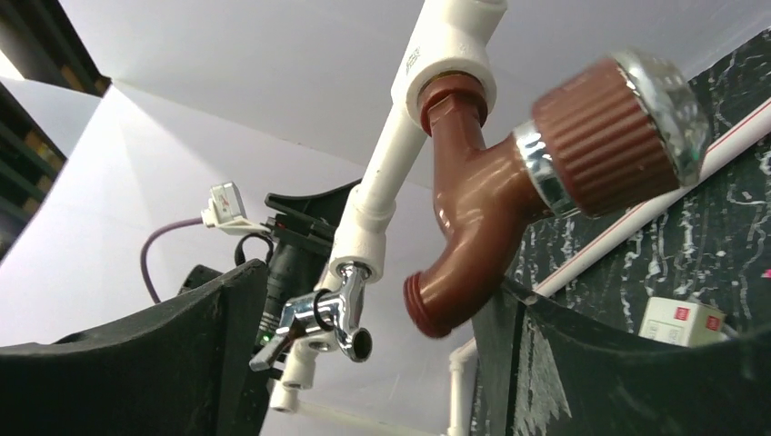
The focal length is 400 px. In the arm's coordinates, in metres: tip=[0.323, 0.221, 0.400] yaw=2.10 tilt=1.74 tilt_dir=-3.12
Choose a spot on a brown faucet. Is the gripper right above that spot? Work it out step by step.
Brown faucet: pixel (473, 196)
Where the gripper would land: right of the image
Error right in the image ≈ 0.045 m, ignoring height (the point only appears left of the landing spot because of the viewpoint)
Error up in the image ≈ -0.028 m
Image right, in the arm's axes = (cos(yaw), sin(yaw)) = (cos(2.10), sin(2.10)) = (-0.505, 0.863)
Image up, in the arm's axes = (-sin(yaw), cos(yaw)) = (-0.863, -0.505)
Move = error right × image right + error up × image up = 0.045 × (-0.505, 0.863) + (-0.028) × (-0.863, -0.505) = (0.001, 0.053) m
Goal = tip + move = (0.323, 0.221) + (0.001, 0.053) = (0.324, 0.274) m
Length of the move = √(0.001² + 0.053²) = 0.053 m
Lined up (within 0.02 m)? 0.053 ≥ 0.02, so no
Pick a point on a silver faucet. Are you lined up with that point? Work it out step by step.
Silver faucet: pixel (324, 318)
Where the gripper would land: right of the image
Error right in the image ≈ -0.081 m
Error up in the image ≈ 0.081 m
Image right, in the arm's axes = (cos(yaw), sin(yaw)) = (cos(2.10), sin(2.10)) = (-0.505, 0.863)
Image up, in the arm's axes = (-sin(yaw), cos(yaw)) = (-0.863, -0.505)
Move = error right × image right + error up × image up = -0.081 × (-0.505, 0.863) + 0.081 × (-0.863, -0.505) = (-0.029, -0.111) m
Goal = tip + move = (0.323, 0.221) + (-0.029, -0.111) = (0.294, 0.110) m
Length of the move = √((-0.029)² + (-0.111)²) = 0.115 m
Lined up (within 0.02 m)? 0.115 ≥ 0.02, so no
